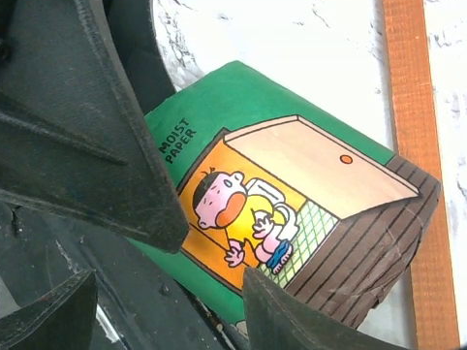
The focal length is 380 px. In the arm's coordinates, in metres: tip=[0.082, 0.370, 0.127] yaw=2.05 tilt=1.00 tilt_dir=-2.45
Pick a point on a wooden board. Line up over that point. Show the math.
Wooden board: pixel (404, 8)
Spot straight below the gripper: (184, 276)
Offset right in the image ≈ 0.109 m
Offset up in the image ≈ 0.144 m
Image right, in the arm's axes = (cos(yaw), sin(yaw)) = (cos(2.05), sin(2.05)) = (-0.461, 0.887)
Image up, in the arm's axes = (-sin(yaw), cos(yaw)) = (-0.887, -0.461)
Move = offset right * image right + offset up * image up = 0.109 * (-0.461, 0.887) + 0.144 * (-0.887, -0.461) = (-0.178, 0.030) m
New position = tip + move = (0.082, 0.370) + (-0.178, 0.030) = (-0.096, 0.400) m
Distance to move = sqrt((-0.178)^2 + 0.030^2) = 0.181 m
Lined up already (within 0.02 m)? 0.181 >= 0.02, so no
